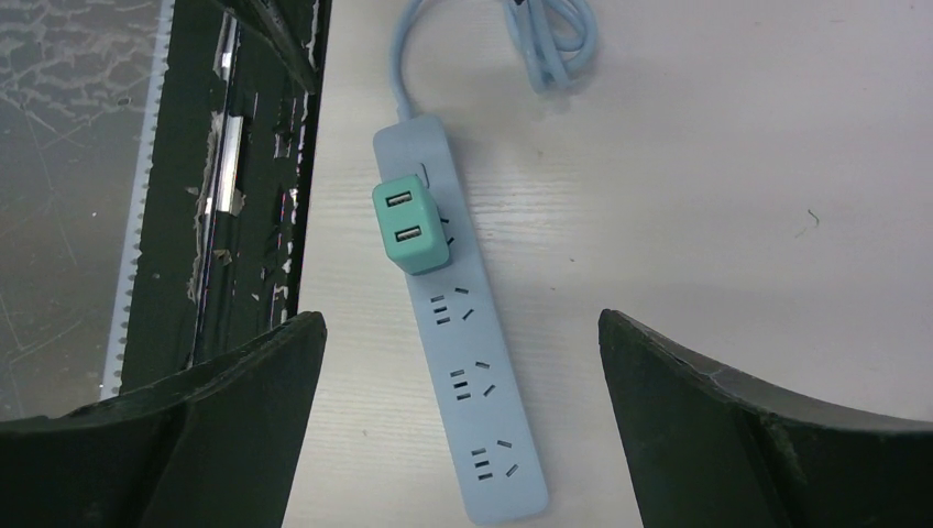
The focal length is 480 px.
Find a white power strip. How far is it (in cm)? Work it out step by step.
Position in the image: (503, 490)
Edge pixels: (419, 331), (494, 310)
Apparent span = √((494 − 419)² + (331 − 310)²) = 78 px
True span ≈ 4.3 cm
Depth = focal length × true span / apparent span = 480 × 4.3 / 78 = 26.5 cm
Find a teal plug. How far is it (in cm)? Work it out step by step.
Position in the image: (403, 200)
Edge pixels: (382, 234), (439, 217)
Apparent span = √((439 − 382)² + (234 − 217)²) = 59 px
True span ≈ 2.8 cm
Depth = focal length × true span / apparent span = 480 × 2.8 / 59 = 22.8 cm
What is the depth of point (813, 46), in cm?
28.1
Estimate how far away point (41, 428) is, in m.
0.06
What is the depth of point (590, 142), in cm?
29.3
